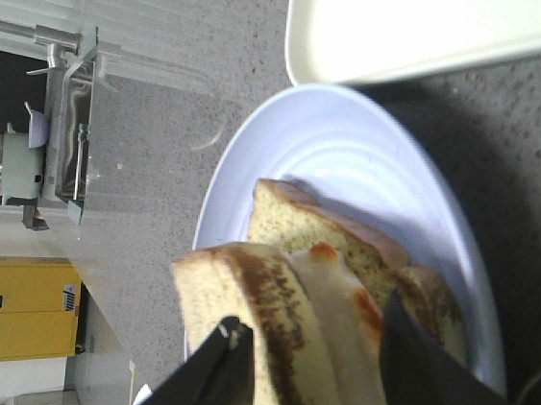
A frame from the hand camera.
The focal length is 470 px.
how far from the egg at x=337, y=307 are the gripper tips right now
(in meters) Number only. 0.038
